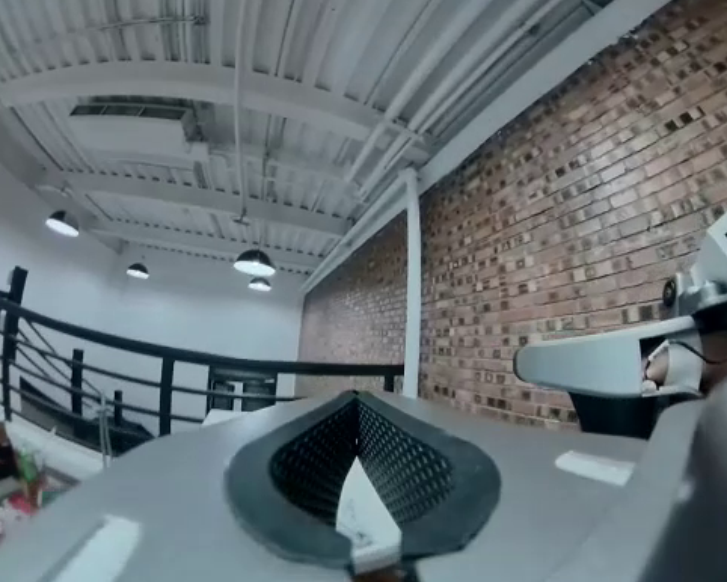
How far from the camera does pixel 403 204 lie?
2075mm

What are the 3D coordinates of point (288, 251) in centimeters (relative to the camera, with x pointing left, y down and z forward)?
(166.9, -89.3, 488.6)

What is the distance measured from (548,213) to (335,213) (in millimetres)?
2901

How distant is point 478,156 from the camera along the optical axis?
1249 mm

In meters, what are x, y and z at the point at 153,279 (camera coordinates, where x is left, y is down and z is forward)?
(5.203, -0.237, 4.405)

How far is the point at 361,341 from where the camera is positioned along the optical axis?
252.1 cm

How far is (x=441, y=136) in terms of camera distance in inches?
71.28

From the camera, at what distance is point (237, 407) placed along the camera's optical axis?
550.2 cm

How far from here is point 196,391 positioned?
1067 millimetres

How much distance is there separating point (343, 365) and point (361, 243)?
188.8 centimetres

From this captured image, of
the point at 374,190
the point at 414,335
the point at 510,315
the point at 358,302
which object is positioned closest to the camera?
the point at 510,315

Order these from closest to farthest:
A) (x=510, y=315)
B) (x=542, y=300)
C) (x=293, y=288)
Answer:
(x=542, y=300) → (x=510, y=315) → (x=293, y=288)

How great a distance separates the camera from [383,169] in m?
1.811

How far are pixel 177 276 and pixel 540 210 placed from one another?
6683 mm

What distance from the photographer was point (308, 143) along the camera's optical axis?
2012 millimetres

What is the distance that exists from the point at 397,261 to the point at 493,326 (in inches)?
45.01

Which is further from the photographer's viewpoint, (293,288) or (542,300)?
(293,288)

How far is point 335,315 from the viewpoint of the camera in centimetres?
351.6

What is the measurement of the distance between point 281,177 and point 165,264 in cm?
455.2

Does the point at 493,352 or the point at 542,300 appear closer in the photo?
the point at 542,300

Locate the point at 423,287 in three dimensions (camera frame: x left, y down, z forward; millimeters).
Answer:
(-443, -27, 1667)

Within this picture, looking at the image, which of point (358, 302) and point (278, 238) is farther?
point (278, 238)

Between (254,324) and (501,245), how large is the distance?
573.7 centimetres
